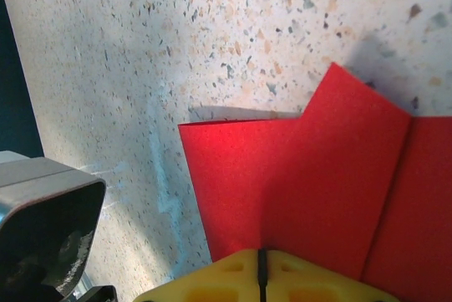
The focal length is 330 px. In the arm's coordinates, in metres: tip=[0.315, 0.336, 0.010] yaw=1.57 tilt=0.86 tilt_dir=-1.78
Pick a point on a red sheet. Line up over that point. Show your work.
Red sheet: at (304, 187)
Spot straight below the gripper: (274, 261)
Offset right in the image ≈ 0.014 m
Offset up in the image ≈ 0.029 m
Image right, in the arm's axes = (cos(yaw), sin(yaw)) = (cos(1.57), sin(1.57)) = (0.001, 1.000)
Image up, in the arm's axes = (-sin(yaw), cos(yaw)) = (-1.000, 0.001)
Move = offset right * image right + offset up * image up = 0.014 * (0.001, 1.000) + 0.029 * (-1.000, 0.001) = (-0.029, 0.014) m
Target = tip + move = (0.315, 0.336) + (-0.029, 0.014) = (0.286, 0.350) m
Length of the move = sqrt((-0.029)^2 + 0.014^2) = 0.032 m
Lined up before moving (within 0.02 m)? 0.032 >= 0.02, so no
